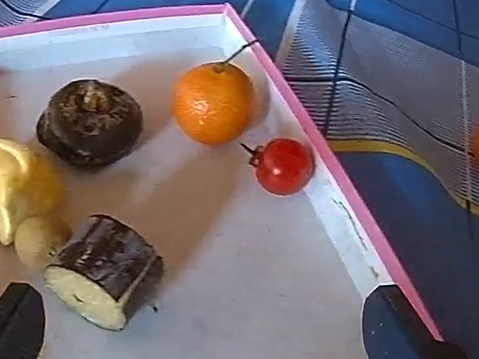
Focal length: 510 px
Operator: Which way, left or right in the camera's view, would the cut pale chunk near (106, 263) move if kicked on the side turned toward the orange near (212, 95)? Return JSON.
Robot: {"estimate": "left"}
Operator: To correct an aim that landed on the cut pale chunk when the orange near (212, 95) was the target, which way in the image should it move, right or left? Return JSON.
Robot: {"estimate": "right"}
